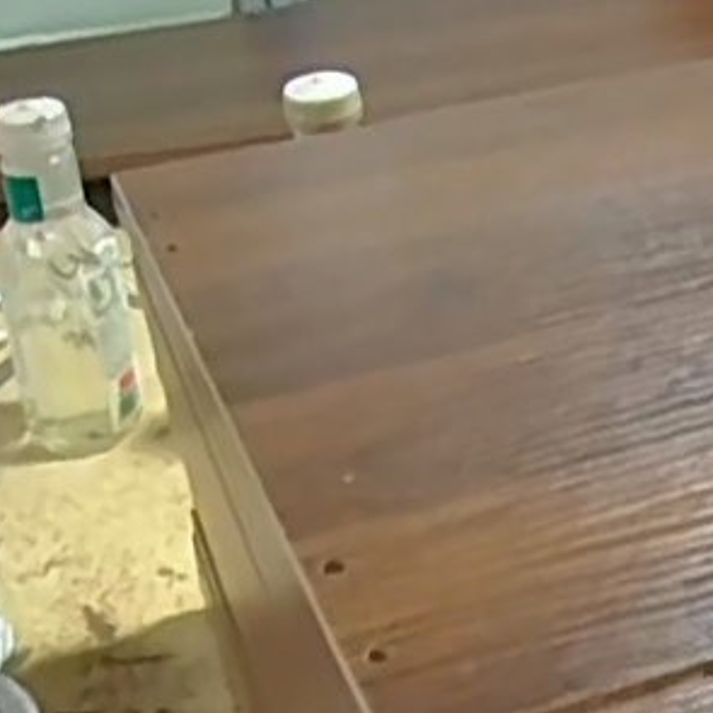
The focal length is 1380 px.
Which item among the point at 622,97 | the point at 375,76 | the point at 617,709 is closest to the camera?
the point at 617,709

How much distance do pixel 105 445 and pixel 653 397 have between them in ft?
1.607

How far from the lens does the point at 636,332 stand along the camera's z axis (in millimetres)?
403

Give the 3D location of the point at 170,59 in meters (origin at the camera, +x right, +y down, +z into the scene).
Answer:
(-0.165, -0.263, 1.209)

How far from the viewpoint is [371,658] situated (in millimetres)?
294

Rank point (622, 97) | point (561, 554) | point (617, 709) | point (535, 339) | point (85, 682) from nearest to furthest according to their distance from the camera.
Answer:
1. point (617, 709)
2. point (561, 554)
3. point (535, 339)
4. point (622, 97)
5. point (85, 682)

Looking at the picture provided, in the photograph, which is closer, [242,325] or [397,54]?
[242,325]

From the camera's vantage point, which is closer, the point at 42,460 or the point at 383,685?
the point at 383,685

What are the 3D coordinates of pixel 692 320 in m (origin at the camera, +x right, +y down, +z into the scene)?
(0.099, -0.011, 0.409)

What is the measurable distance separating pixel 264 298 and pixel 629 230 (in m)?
0.123

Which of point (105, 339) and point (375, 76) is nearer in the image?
point (105, 339)

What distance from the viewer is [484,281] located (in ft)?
1.438

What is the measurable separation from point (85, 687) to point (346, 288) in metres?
0.294

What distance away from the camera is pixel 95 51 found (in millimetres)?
1229

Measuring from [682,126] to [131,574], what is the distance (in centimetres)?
36.0

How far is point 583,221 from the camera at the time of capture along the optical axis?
46.9 cm

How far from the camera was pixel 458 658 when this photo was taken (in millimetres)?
292

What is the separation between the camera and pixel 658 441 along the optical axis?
35.7 centimetres

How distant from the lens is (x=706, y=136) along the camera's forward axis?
0.518 m

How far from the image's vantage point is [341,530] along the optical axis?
1.095ft

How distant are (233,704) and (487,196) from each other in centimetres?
26.9

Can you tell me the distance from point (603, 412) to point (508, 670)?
0.331ft

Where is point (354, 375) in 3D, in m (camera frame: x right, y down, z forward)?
(-0.001, 0.005, 0.393)
